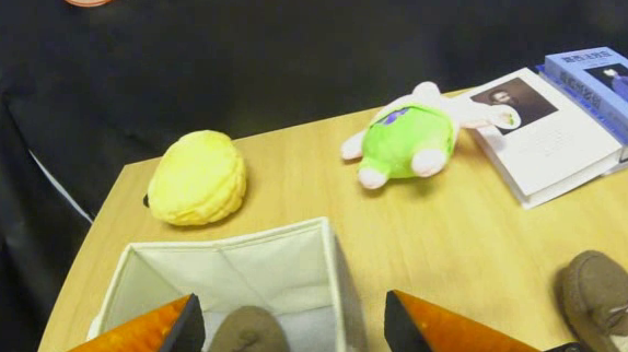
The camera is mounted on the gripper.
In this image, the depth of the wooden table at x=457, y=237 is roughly 39.0 centimeters.
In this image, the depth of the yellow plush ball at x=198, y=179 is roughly 48.8 centimeters.
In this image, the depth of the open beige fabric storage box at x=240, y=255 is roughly 29.0 centimeters.
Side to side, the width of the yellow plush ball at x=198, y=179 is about 14.3 centimeters.
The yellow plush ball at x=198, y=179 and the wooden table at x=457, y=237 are 35.3 centimeters apart.
